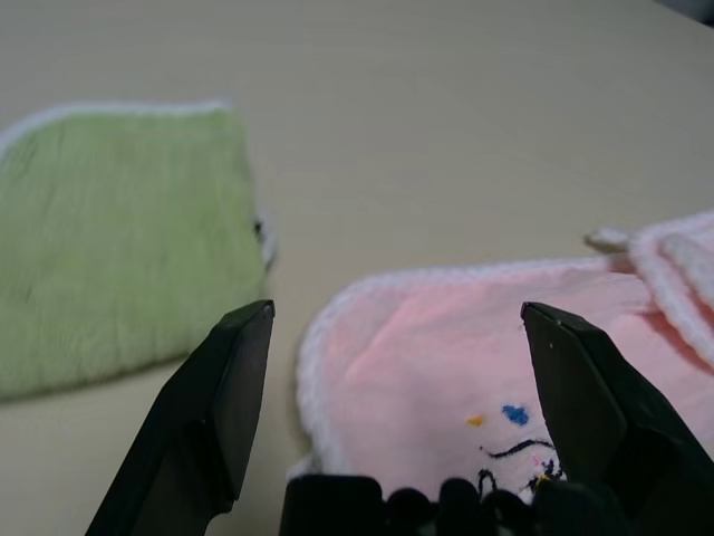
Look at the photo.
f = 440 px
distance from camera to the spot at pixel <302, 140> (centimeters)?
~33.8 cm
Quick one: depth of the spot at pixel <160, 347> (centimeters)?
~17.7 cm
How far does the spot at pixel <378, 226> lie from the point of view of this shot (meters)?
~0.279 m
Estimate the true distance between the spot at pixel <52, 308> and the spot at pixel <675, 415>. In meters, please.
~0.187 m
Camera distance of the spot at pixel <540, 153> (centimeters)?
~37.2 cm
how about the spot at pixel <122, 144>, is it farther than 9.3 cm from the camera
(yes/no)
yes
